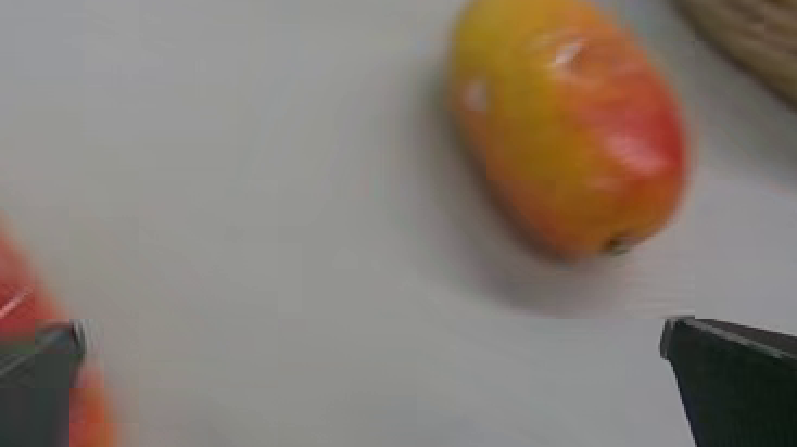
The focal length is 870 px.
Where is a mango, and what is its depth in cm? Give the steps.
Location: (565, 111)
Edges: (480, 164), (649, 63)
Size in pixels = sqrt((649 - 480)^2 + (164 - 63)^2) = 197 px
Real size: about 5.3 cm
Depth = focal length * real size / size in pixels = 870 * 5.3 / 197 = 23.4 cm
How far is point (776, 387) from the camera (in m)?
0.080
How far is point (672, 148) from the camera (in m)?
0.223
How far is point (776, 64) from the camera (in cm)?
29.9
